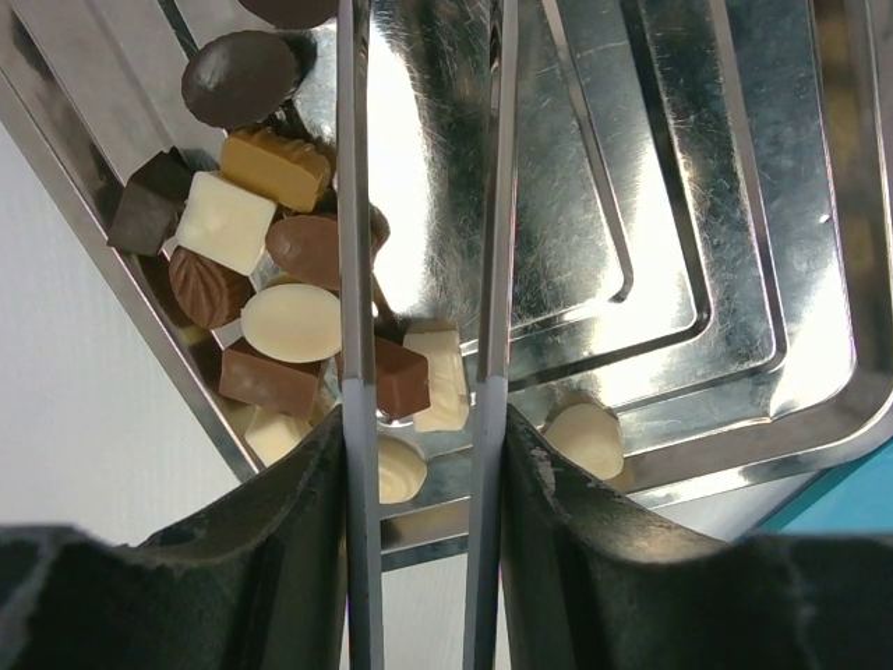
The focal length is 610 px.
* **the tray at pixel (722,307) range from camera (inches):** 8
* **the chocolate at pixel (151,205) distance from the tray at pixel (722,307) (inches):** 8
* **the chocolate at pixel (151,205) z-depth (inches):** 7
